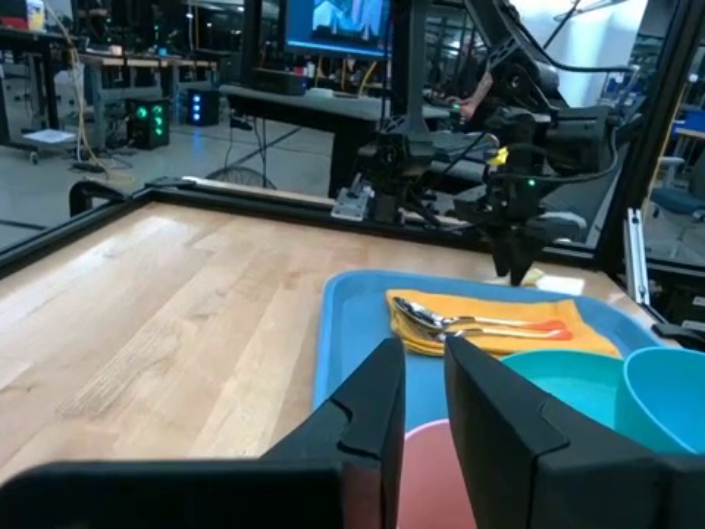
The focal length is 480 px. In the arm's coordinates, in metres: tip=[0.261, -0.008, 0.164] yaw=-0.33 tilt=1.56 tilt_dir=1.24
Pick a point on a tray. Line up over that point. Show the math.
Tray: pixel (353, 325)
Spot straight below the gripper: below the image
Gap right in the image ≈ -0.008 m
Gap up in the image ≈ 0.329 m
Image right, in the arm's axes = (cos(yaw), sin(yaw)) = (cos(-0.33), sin(-0.33)) = (0.946, -0.324)
Image up, in the arm's axes = (-sin(yaw), cos(yaw)) = (0.324, 0.946)
Move = gap right · image right + gap up · image up = -0.008 · (0.946, -0.324) + 0.329 · (0.324, 0.946) = (0.099, 0.314) m
New position = tip + move = (0.261, -0.008) + (0.099, 0.314) = (0.360, 0.306) m
Distance to move = √(0.099² + 0.314²) = 0.329 m
Already lined up (within 0.02 m)? 0.329 ≥ 0.02, so no
